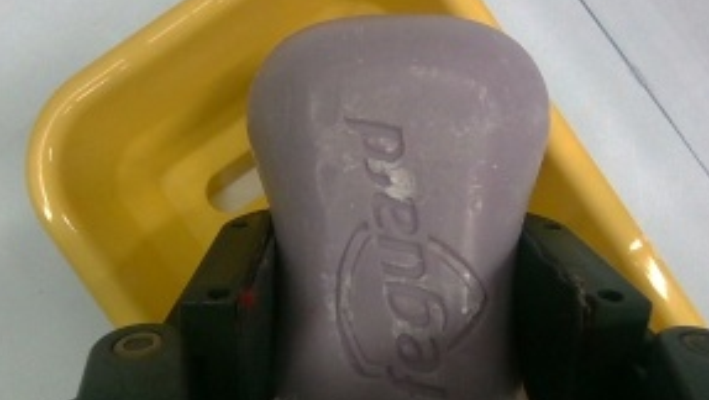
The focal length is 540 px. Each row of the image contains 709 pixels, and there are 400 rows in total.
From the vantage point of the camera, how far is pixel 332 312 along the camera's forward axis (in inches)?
2.77

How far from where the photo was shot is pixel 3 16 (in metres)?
0.136

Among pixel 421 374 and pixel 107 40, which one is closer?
pixel 421 374

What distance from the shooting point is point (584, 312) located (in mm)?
68

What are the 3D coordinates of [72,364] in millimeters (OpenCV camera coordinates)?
(-71, 41, 130)

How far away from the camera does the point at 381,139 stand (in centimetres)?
7.1

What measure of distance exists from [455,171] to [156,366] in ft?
0.147

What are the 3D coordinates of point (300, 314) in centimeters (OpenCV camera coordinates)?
(-0.8, 1.6, 7.3)

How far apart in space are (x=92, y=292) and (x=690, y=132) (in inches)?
5.72

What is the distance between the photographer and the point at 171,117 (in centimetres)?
11.7

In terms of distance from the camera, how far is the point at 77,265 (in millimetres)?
97

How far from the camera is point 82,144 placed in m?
0.103

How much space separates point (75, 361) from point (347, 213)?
0.099m

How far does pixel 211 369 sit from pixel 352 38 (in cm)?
4.8

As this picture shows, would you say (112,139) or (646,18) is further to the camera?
(646,18)

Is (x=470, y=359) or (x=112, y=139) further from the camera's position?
(x=112, y=139)

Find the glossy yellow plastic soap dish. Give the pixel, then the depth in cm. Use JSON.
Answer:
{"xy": [124, 127], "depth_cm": 11.0}

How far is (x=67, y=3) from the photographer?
0.137 meters
